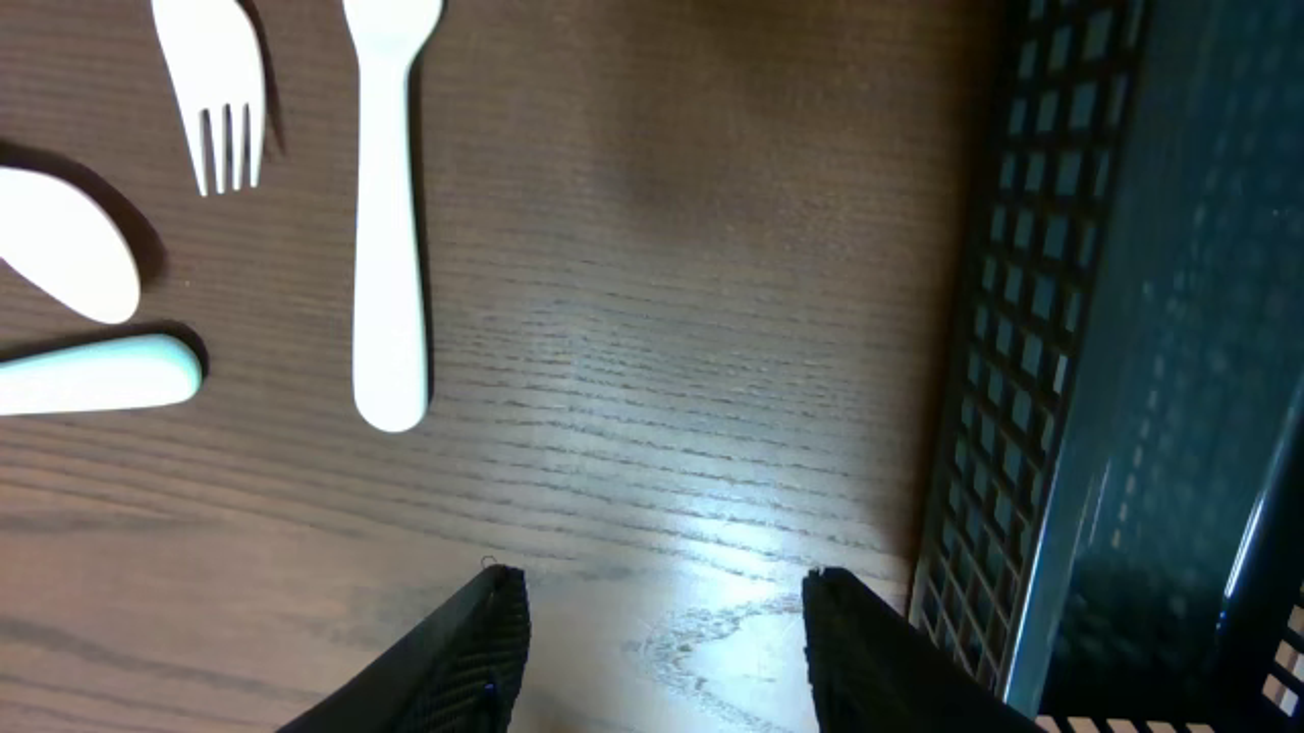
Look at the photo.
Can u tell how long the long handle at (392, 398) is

about 4.1 inches

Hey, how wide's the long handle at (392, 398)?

about 0.7 inches

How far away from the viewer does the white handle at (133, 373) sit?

about 7.8 inches

